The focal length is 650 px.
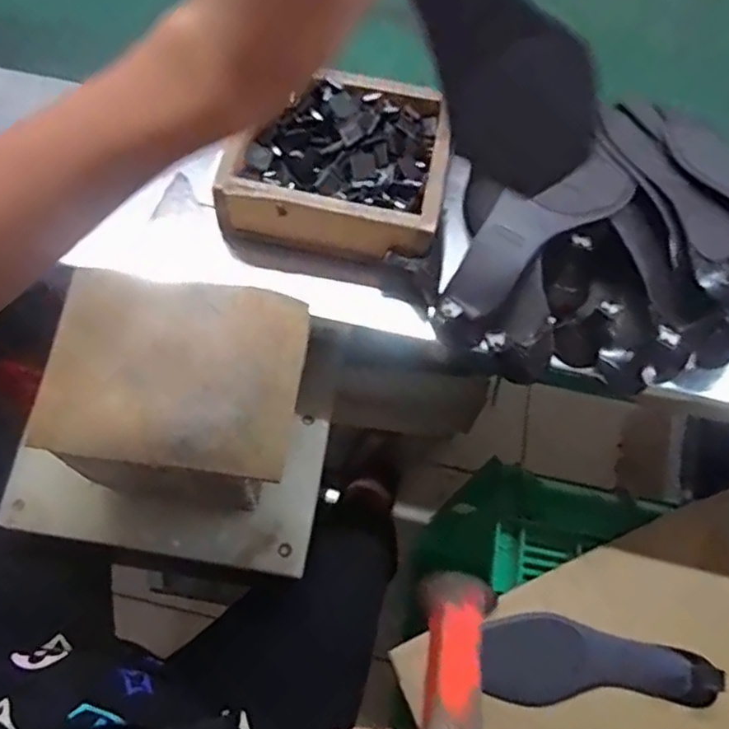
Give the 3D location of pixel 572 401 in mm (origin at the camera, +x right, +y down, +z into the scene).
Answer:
(435, 78, 1400)

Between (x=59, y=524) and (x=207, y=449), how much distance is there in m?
0.222

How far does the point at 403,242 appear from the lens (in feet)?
1.714

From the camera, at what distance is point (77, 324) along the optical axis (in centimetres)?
47.1

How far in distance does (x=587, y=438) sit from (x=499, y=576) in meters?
0.790

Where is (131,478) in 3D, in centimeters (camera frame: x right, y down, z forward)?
(-20.1, 9.8, 54.4)

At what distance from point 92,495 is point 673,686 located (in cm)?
58.6

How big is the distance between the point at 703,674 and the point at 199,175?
662mm

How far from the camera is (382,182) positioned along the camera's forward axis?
542 millimetres

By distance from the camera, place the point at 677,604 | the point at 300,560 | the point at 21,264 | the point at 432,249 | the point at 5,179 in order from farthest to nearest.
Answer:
the point at 677,604, the point at 300,560, the point at 432,249, the point at 21,264, the point at 5,179

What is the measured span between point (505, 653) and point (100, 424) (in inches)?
17.83

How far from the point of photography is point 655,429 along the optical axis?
4.343 ft

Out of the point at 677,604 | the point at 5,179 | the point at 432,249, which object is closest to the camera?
the point at 5,179

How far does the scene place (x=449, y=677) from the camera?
27.3 centimetres

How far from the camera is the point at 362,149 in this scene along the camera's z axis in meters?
0.551

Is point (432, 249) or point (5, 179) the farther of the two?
point (432, 249)

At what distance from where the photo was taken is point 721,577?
27.16 inches

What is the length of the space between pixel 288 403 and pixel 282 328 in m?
0.059

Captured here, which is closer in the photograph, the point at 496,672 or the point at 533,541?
the point at 496,672

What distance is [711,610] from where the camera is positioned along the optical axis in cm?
67.1

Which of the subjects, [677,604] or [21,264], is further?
[677,604]

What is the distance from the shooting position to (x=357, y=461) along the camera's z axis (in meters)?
1.269

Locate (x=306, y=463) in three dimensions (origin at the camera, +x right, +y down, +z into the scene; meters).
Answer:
(-0.056, 0.093, 0.605)
